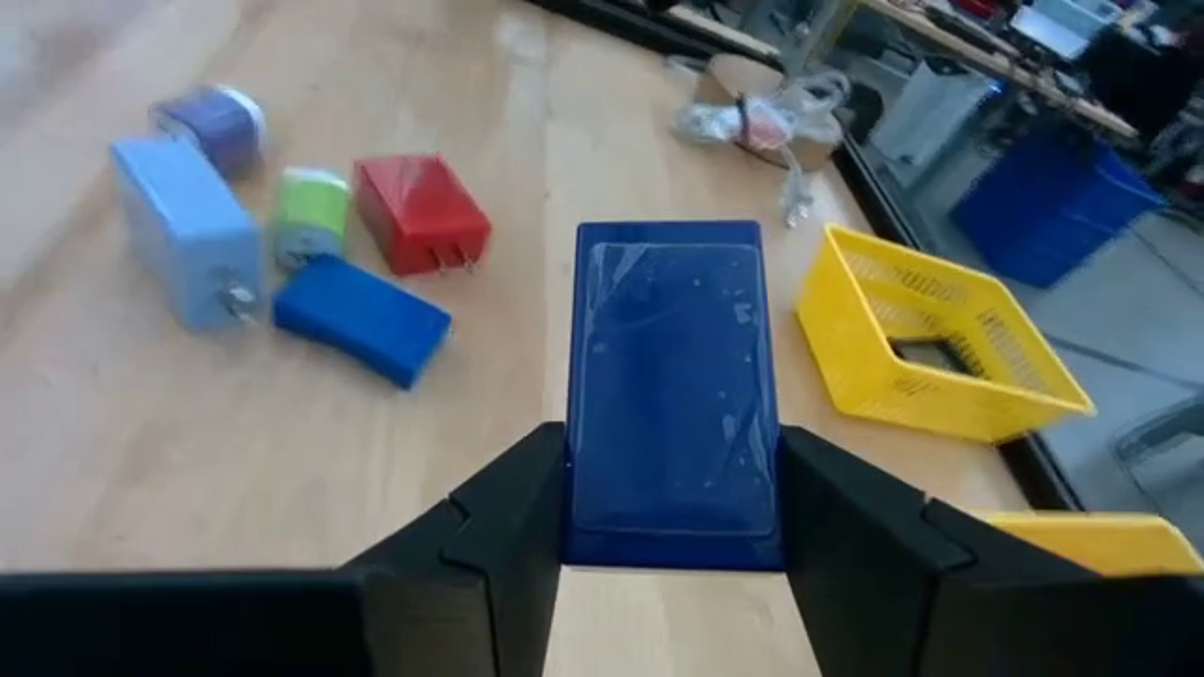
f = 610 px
Question: how big is the blue rectangular block at (194, 232) lengthwise
Tell me briefly.
Answer: 7.4 cm end to end.

Question: Estimate depth: the blue rectangular block at (194, 232). Tell me briefly.
Answer: It's 20.3 cm away.

